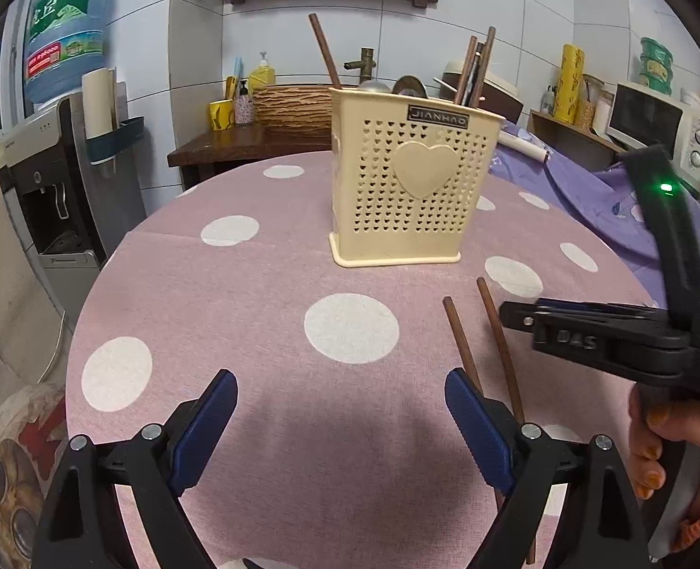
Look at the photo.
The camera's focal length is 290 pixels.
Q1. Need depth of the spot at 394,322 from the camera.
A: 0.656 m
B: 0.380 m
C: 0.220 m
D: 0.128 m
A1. C

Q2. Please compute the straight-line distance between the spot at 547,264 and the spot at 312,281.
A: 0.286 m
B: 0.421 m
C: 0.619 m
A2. A

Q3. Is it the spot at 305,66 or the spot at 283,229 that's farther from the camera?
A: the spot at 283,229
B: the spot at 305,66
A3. B

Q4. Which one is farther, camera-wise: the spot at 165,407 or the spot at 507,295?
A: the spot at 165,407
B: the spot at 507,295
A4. B

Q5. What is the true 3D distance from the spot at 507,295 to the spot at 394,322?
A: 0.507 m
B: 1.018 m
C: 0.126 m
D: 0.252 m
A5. C

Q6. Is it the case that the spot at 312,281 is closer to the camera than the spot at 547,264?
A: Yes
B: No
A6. A

